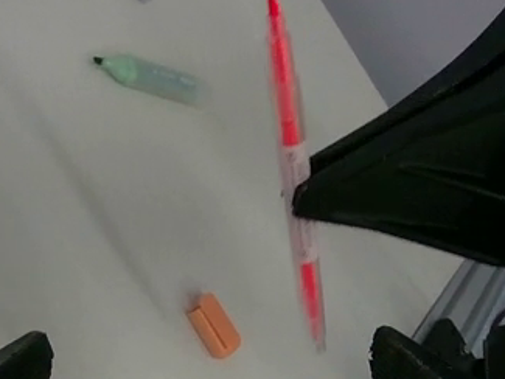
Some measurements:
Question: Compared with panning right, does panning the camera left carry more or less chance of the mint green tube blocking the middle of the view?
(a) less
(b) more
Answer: b

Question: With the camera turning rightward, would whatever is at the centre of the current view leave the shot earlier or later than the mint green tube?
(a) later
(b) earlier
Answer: a

